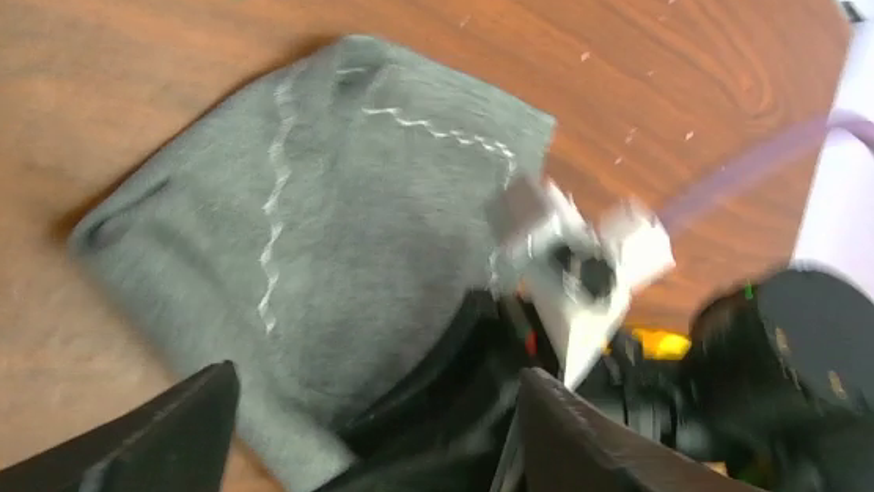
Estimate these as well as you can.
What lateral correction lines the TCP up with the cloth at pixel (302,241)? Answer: Left 39 millimetres.
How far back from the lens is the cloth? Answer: About 278 millimetres.
